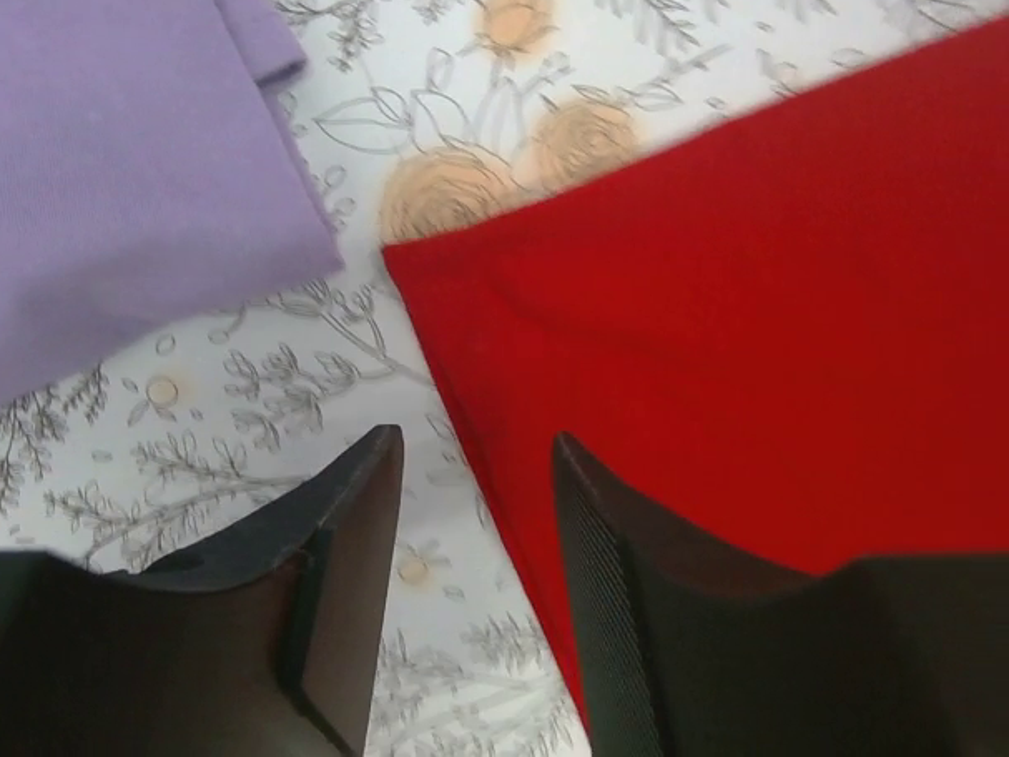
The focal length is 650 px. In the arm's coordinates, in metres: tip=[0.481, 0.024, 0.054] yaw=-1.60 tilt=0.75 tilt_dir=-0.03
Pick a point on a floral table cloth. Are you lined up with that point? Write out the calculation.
Floral table cloth: pixel (474, 87)
Going straight down, the gripper lands at: (473, 410)
Error right in the image ≈ -0.001 m
Error up in the image ≈ 0.087 m
Image right, in the arm's axes = (cos(yaw), sin(yaw)) = (cos(-1.60), sin(-1.60)) = (-0.029, -1.000)
Image up, in the arm's axes = (-sin(yaw), cos(yaw)) = (1.000, -0.029)
Move = error right × image right + error up × image up = -0.001 × (-0.029, -1.000) + 0.087 × (1.000, -0.029) = (0.087, -0.002) m
Target = tip + move = (0.481, 0.024) + (0.087, -0.002) = (0.568, 0.022) m
Distance to move = √(0.087² + (-0.002)²) = 0.087 m
Lined up (within 0.02 m)? 0.087 ≥ 0.02, so no
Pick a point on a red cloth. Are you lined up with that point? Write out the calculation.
Red cloth: pixel (768, 316)
Going straight down, the gripper lands at: (473, 410)
Error right in the image ≈ 0.081 m
Error up in the image ≈ 0.026 m
Image right, in the arm's axes = (cos(yaw), sin(yaw)) = (cos(-1.60), sin(-1.60)) = (-0.029, -1.000)
Image up, in the arm's axes = (-sin(yaw), cos(yaw)) = (1.000, -0.029)
Move = error right × image right + error up × image up = 0.081 × (-0.029, -1.000) + 0.026 × (1.000, -0.029) = (0.024, -0.082) m
Target = tip + move = (0.481, 0.024) + (0.024, -0.082) = (0.505, -0.058) m
Distance to move = √(0.024² + (-0.082)²) = 0.085 m
Lined up (within 0.02 m)? 0.085 ≥ 0.02, so no
